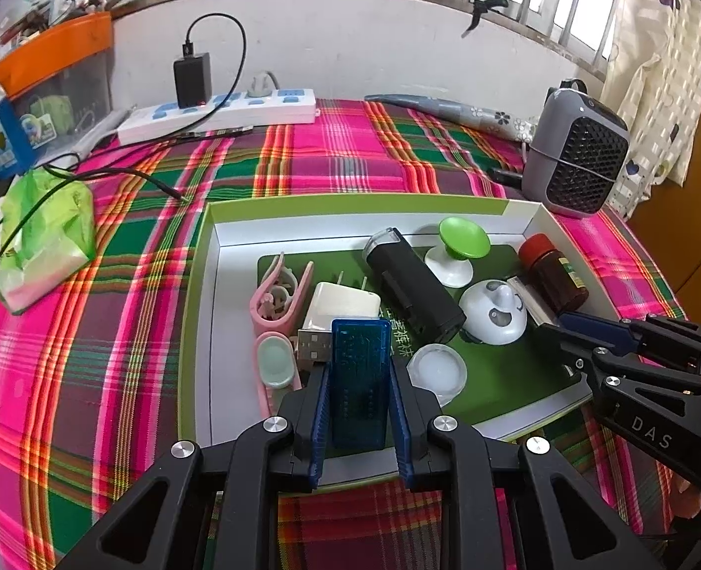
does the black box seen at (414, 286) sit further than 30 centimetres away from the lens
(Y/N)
N
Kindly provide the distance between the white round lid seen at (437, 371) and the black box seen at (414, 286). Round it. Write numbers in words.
Four centimetres
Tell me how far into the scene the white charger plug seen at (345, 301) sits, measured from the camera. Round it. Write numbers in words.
Fourteen centimetres
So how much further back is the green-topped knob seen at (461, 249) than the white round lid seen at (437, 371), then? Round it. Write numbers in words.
Four centimetres
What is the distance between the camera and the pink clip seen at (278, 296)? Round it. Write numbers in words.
Fifteen centimetres
